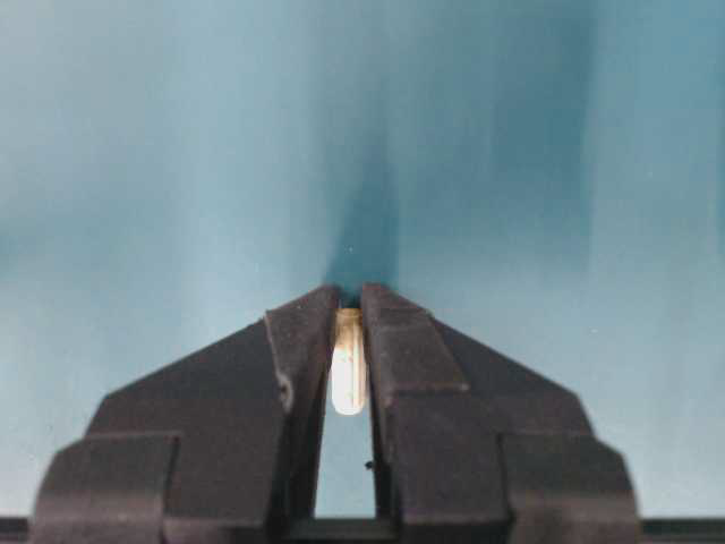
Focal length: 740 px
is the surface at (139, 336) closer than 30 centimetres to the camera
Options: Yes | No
Yes
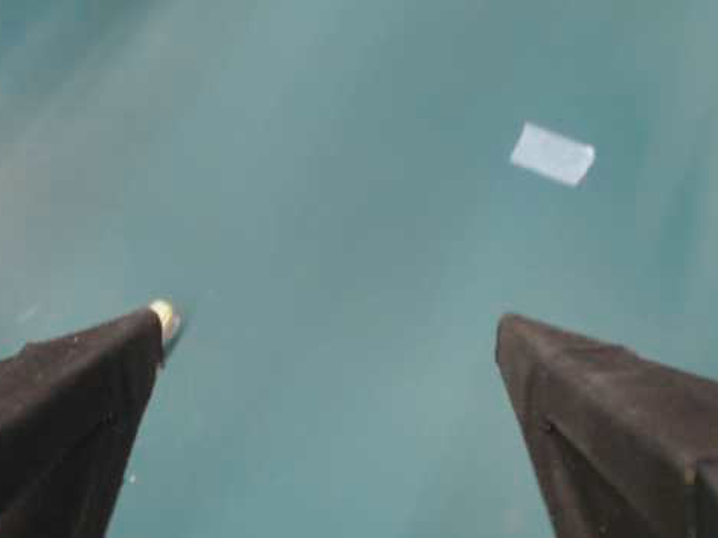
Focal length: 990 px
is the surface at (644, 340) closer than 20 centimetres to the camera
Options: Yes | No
No
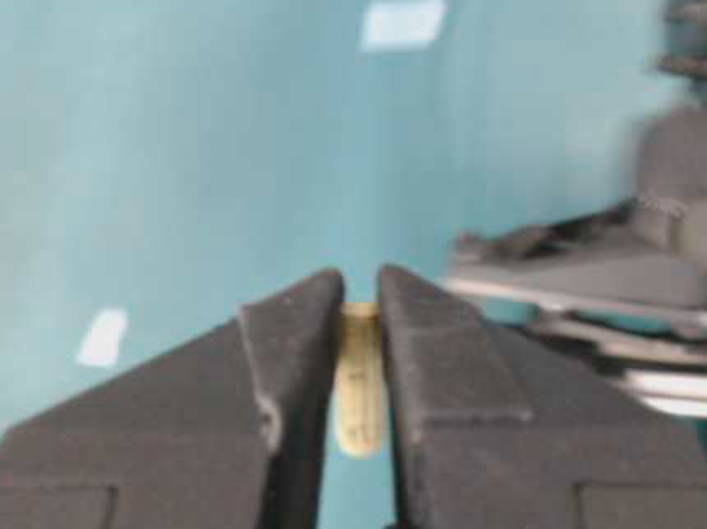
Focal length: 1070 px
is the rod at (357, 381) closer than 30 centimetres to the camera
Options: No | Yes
Yes
